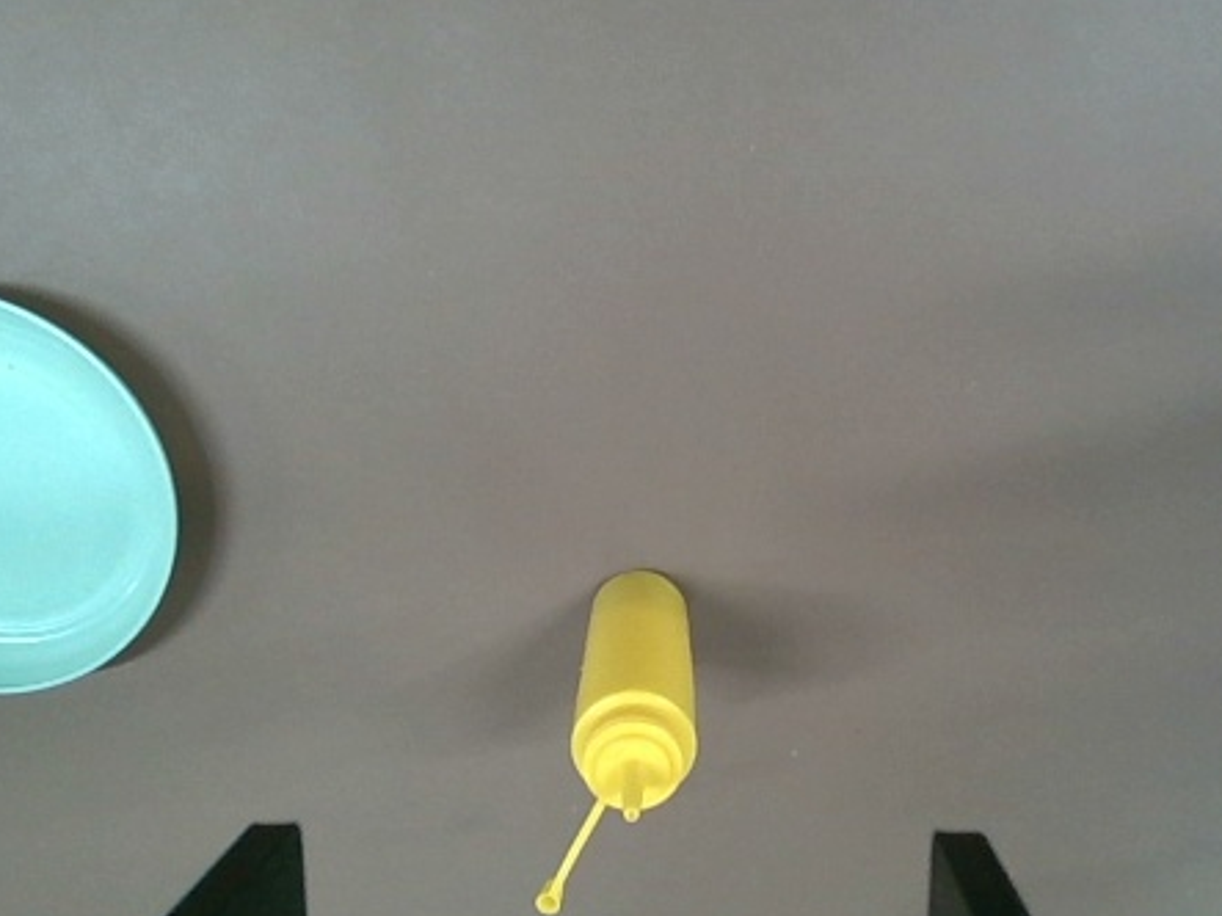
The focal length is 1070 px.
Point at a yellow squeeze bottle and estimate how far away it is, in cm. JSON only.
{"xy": [638, 680], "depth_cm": 41.4}
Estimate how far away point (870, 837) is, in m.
0.579
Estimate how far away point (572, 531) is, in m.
0.527
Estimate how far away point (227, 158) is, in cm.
47.7
